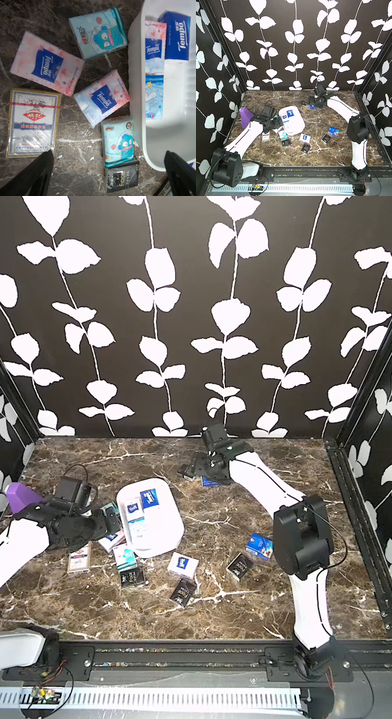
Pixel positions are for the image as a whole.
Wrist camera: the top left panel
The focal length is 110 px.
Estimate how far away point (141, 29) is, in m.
0.130
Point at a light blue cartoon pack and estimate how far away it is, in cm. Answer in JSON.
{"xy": [154, 96], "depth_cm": 18.4}
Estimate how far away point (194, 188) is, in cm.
6.6
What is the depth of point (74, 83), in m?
0.150
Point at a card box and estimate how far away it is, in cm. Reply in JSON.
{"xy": [33, 121], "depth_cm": 14.9}
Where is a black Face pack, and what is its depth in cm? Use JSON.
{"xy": [121, 176], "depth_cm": 19.6}
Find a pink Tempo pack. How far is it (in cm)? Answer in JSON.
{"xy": [47, 62], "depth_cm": 13.6}
